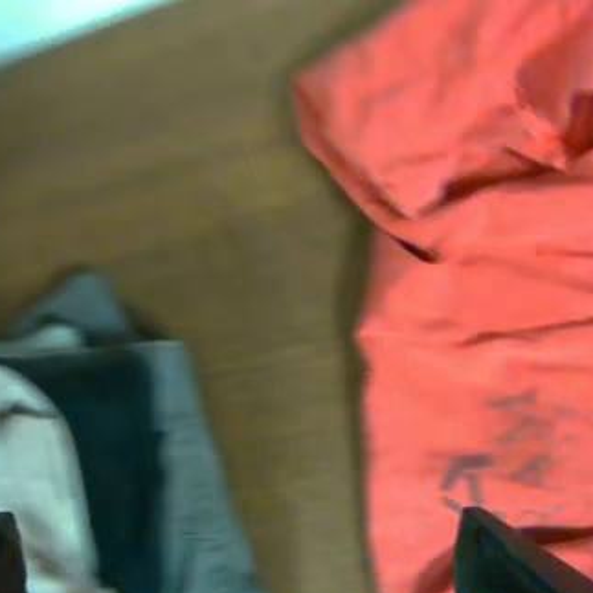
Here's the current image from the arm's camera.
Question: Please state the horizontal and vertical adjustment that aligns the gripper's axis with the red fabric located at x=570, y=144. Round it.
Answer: 7 inches right, then 1 inch up

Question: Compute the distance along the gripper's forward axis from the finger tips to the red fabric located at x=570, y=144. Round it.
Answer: 10 inches

